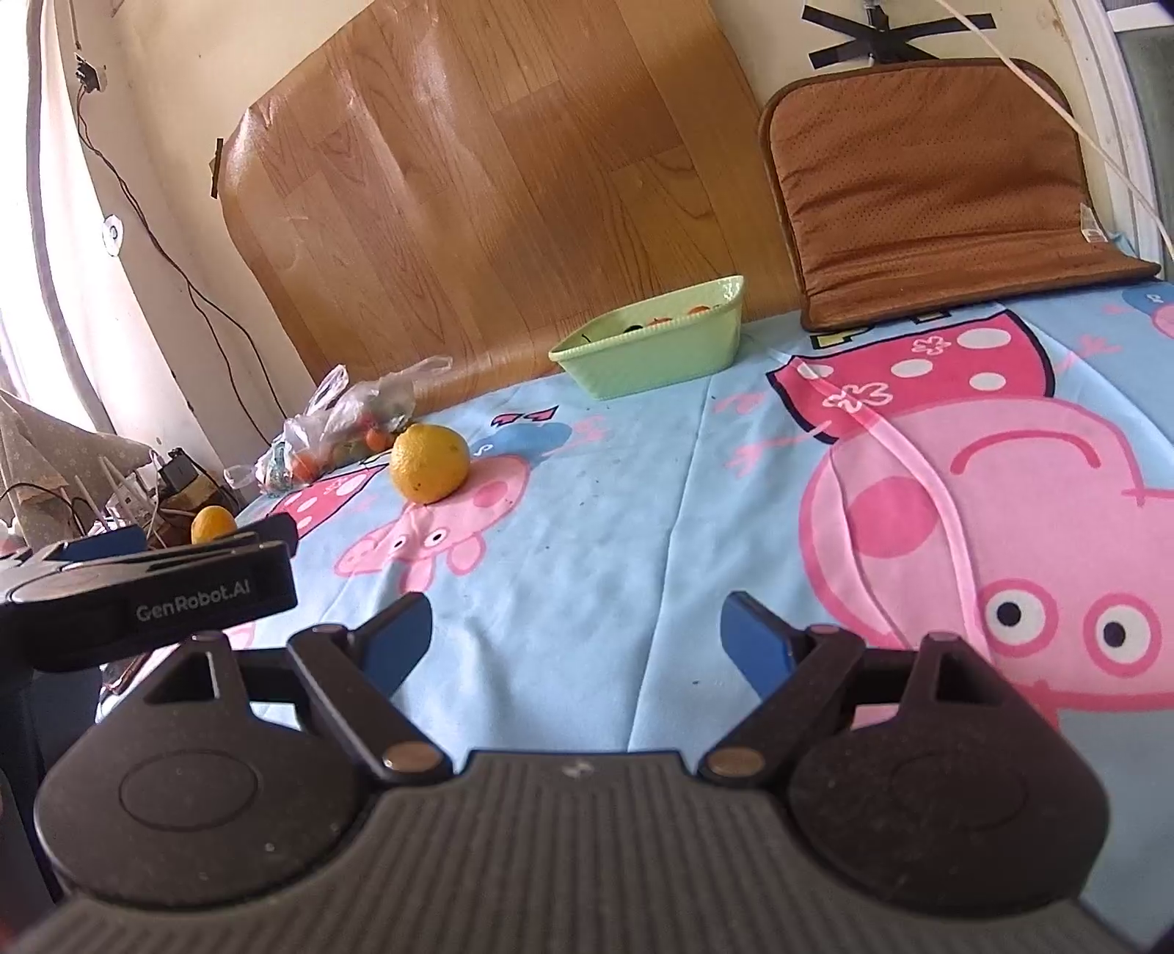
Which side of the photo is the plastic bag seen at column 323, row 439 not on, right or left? Right
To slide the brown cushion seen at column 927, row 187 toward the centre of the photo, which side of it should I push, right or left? Right
